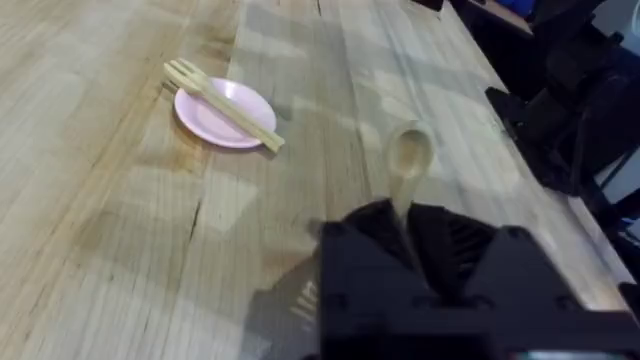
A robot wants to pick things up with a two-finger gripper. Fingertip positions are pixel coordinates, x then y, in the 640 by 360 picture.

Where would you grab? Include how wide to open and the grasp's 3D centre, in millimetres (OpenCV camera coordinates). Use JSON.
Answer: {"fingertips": [[165, 113], [279, 128]], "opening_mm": 90, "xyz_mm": [-72, -49, 289]}

